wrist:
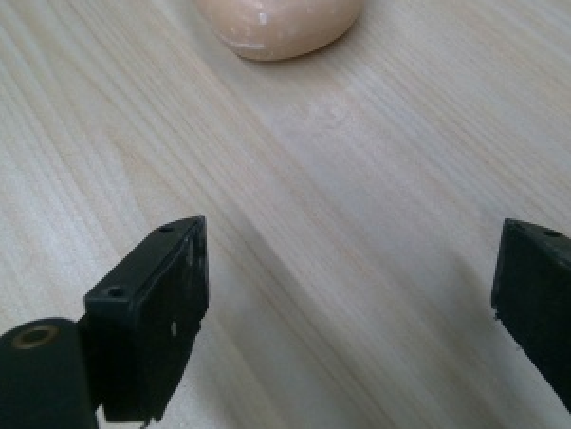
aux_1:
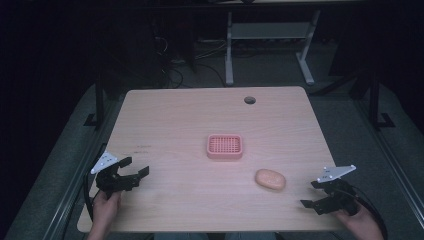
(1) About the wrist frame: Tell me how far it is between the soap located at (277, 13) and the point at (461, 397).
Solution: 118 mm
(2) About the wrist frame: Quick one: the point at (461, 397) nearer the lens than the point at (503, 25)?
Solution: Yes
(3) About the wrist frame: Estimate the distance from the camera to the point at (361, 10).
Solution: 141 mm
